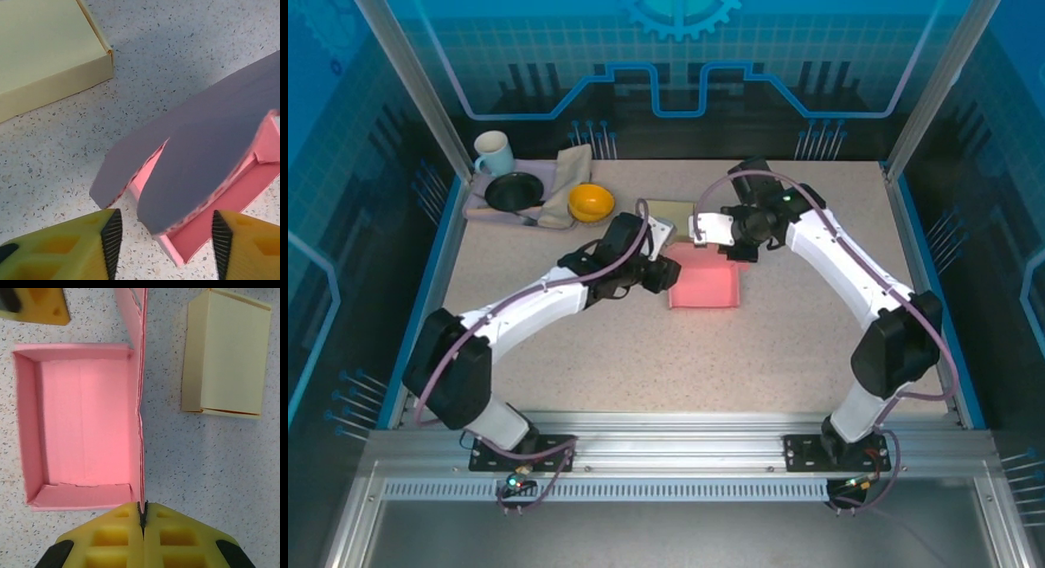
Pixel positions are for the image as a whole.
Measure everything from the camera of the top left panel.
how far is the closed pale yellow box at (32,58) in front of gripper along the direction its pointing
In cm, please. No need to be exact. Approx. 16 cm
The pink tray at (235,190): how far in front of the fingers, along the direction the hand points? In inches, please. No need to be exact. Approx. 5 in
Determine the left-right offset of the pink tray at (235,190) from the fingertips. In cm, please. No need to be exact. 7 cm right
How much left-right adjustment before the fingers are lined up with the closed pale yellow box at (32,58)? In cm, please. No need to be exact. 13 cm left
